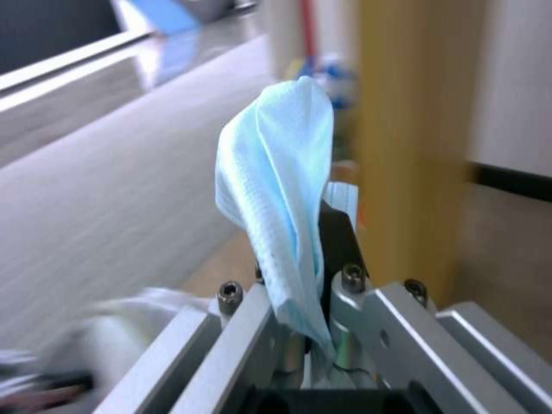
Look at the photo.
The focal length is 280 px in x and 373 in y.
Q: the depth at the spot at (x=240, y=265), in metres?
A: Around 0.801 metres.
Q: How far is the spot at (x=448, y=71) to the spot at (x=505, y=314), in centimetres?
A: Somewhere around 46.7 centimetres.
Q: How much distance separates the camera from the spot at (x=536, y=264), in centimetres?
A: 60.2 centimetres, roughly.
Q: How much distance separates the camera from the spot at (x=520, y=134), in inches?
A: The spot at (x=520, y=134) sits about 28.0 inches away.
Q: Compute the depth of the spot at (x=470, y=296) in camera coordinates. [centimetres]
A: Depth: 58.7 centimetres.
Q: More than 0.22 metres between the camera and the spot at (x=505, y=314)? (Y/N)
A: Y
